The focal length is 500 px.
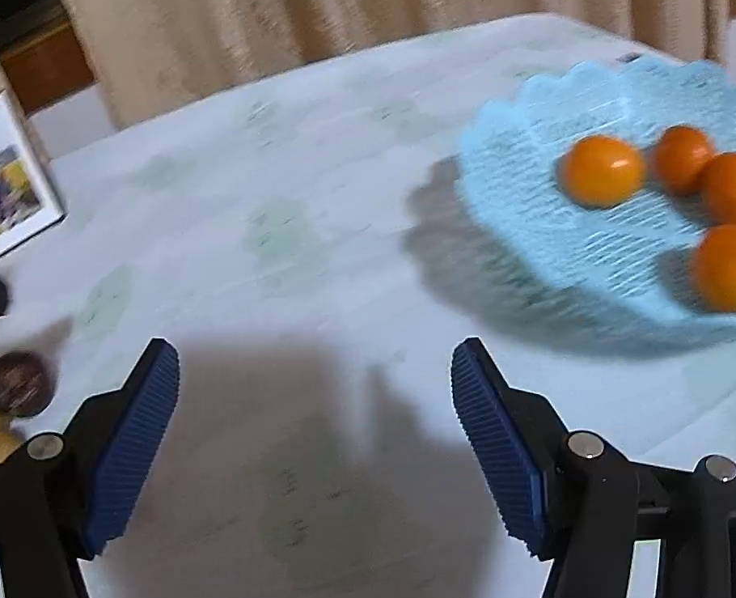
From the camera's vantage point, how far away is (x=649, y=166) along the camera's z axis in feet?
0.826

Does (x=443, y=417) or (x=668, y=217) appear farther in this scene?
(x=668, y=217)

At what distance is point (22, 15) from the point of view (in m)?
0.642

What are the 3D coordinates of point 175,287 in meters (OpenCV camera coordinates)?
(-0.117, -0.005, 0.289)

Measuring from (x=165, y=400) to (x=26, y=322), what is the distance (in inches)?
10.81

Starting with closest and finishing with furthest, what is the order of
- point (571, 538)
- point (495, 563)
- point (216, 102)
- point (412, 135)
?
point (571, 538) < point (495, 563) < point (412, 135) < point (216, 102)

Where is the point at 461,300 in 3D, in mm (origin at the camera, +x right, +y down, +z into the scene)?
(44, 1, 231)

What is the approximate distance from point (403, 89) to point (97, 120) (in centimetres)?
57.4

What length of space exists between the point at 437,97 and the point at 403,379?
28.9cm

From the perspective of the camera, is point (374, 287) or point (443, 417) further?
point (374, 287)

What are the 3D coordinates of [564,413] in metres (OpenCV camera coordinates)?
(0.075, 0.045, 0.176)

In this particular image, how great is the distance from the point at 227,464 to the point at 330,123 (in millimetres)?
310

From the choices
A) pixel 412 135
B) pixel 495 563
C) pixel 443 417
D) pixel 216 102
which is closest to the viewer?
pixel 495 563

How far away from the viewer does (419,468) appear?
0.575ft

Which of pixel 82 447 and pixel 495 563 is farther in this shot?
pixel 495 563

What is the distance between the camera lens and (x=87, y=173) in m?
0.456

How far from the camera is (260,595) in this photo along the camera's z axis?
14.8 cm

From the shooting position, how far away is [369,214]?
0.983 ft

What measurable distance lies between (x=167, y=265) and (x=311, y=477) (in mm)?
191

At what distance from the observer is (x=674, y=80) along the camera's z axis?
24.3cm

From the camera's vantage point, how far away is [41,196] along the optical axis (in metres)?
0.393

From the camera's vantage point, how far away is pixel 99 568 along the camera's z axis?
0.525ft

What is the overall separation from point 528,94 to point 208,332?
0.222 m
